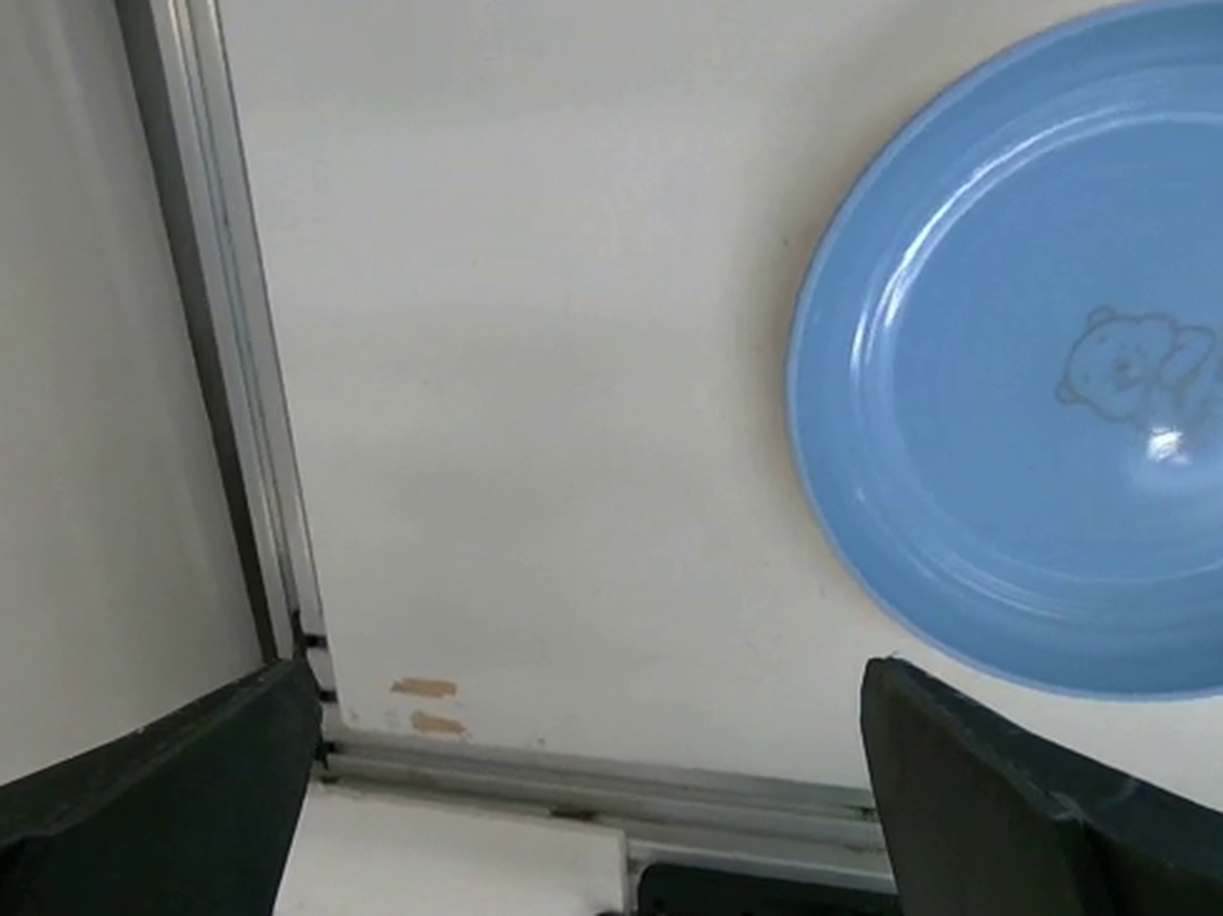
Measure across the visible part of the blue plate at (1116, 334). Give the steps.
Real span ≈ 19.6 cm
Edges: (1100, 16), (1100, 694)
Apparent span = 694 − 16 = 678 px
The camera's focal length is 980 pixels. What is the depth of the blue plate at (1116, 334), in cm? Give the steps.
Depth = focal length × real span ÷ apparent span = 980 × 19.6 ÷ 678 = 28.3 cm
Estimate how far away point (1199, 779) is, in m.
0.351
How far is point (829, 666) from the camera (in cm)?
37.3
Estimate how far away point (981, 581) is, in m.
0.326
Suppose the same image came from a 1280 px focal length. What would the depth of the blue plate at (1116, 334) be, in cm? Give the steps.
Depth = focal length × real span ÷ apparent span = 1280 × 19.6 ÷ 678 = 37.0 cm
